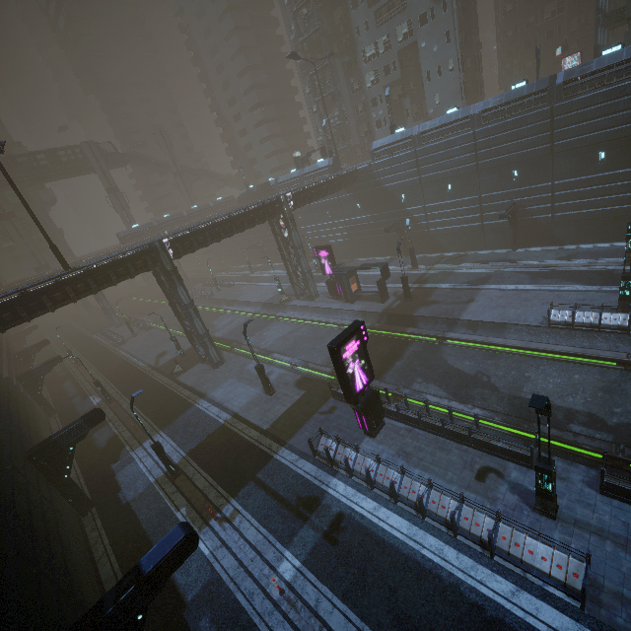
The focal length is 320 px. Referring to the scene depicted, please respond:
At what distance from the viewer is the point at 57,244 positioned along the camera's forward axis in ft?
217

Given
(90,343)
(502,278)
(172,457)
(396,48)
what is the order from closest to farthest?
(172,457) < (502,278) < (396,48) < (90,343)

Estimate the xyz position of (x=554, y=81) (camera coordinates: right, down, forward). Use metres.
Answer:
(19.25, -18.86, 25.41)

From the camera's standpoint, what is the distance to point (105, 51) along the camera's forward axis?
69.6 m

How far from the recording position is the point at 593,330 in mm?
18547

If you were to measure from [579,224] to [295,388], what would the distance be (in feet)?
95.1

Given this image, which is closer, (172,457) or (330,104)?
(172,457)

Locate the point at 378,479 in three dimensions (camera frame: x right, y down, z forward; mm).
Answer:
(2744, 7195, 13828)

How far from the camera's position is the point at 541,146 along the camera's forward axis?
27203 millimetres

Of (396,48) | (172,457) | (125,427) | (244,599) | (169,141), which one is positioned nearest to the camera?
(244,599)

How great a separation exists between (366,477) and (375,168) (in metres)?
34.9

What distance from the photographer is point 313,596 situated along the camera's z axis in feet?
36.2

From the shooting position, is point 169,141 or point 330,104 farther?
point 169,141

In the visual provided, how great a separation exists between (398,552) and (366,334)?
859 centimetres

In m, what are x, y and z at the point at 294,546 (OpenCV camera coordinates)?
(-0.86, 9.34, 12.75)

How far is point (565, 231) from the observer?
29.1 meters

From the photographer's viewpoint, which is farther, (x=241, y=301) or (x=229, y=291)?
(x=229, y=291)

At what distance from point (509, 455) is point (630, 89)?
1100 inches

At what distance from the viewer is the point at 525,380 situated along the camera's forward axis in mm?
18172

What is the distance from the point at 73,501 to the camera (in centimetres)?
1719

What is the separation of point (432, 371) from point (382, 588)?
1321 cm

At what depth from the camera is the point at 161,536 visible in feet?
49.3

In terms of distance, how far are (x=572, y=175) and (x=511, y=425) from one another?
2442 centimetres
